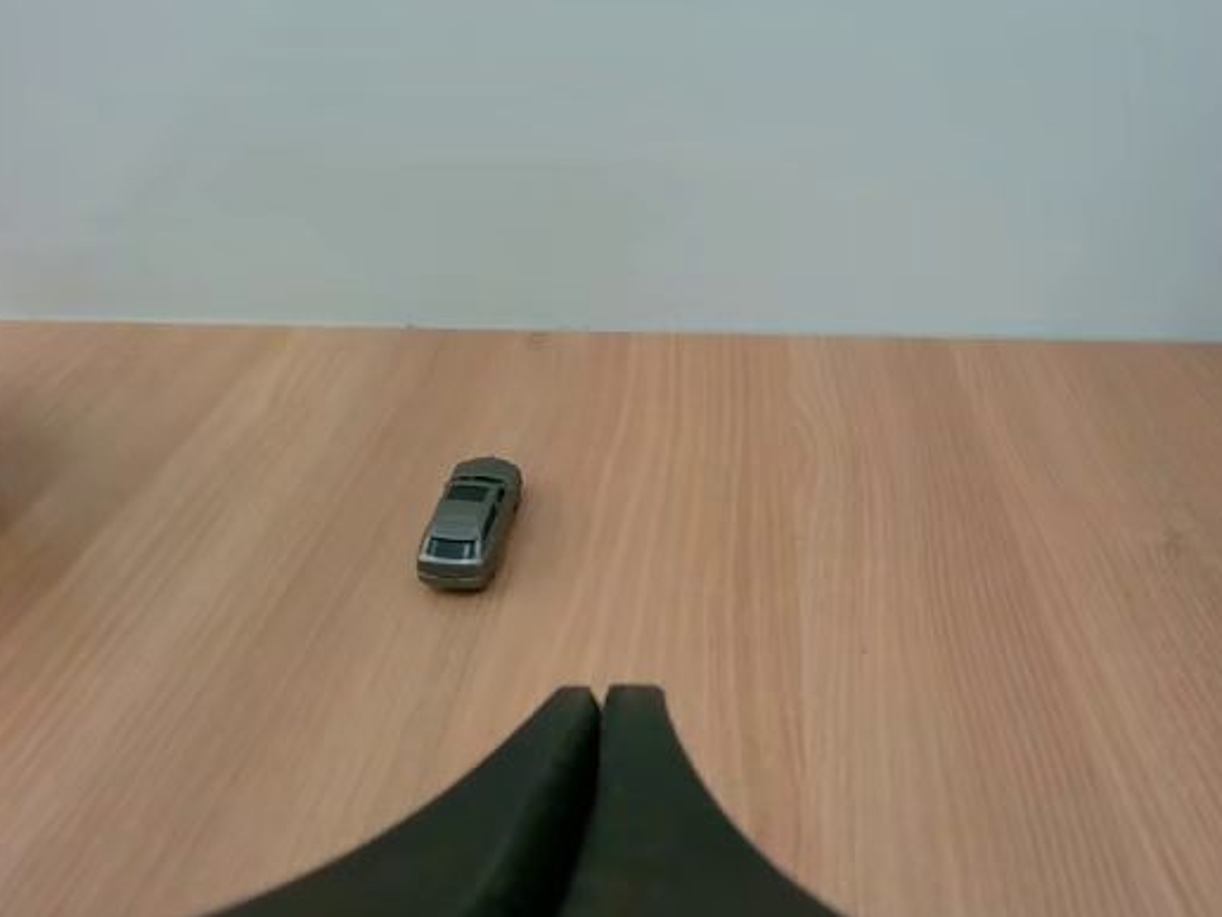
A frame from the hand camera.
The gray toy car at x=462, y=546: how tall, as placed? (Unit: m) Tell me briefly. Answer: In this pose, the height of the gray toy car at x=462, y=546 is 0.022 metres.
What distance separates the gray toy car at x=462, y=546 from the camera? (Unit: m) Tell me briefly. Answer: In this image, the depth of the gray toy car at x=462, y=546 is roughly 0.314 metres.
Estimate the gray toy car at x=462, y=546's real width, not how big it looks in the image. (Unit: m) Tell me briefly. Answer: The estimated width of the gray toy car at x=462, y=546 is 0.026 metres.
